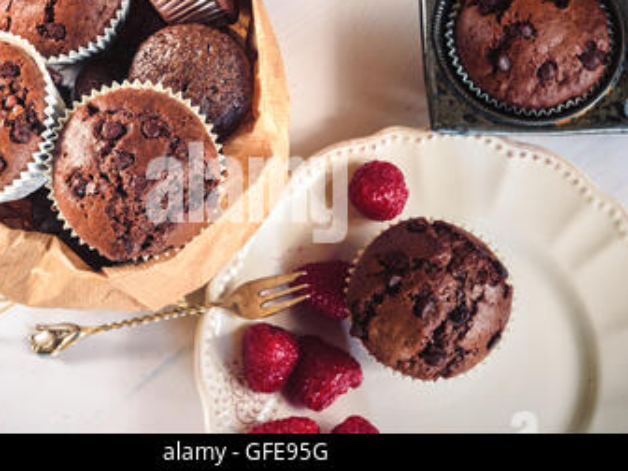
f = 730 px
Camera-to-muffin with chocolate chips at pixel (135, 172) range, in centimeters?

around 27.2 centimeters

Say the depth of the fork handle at pixel (75, 333). Use centimeters.

around 32.5 centimeters

What's the camera depth reading for the spot at pixel (413, 359), in centimeters?

around 29.8 centimeters

How far off is the red raspberry at pixel (322, 374) from whoever took this picture, in centimeters?

around 30.7 centimeters

